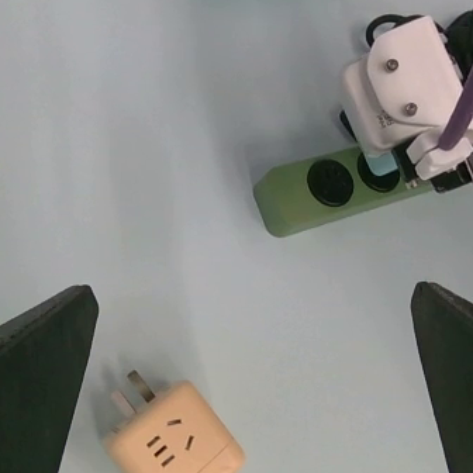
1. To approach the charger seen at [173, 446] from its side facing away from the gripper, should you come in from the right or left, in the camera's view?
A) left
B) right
A
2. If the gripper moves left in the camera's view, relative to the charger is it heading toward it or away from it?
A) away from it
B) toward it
B
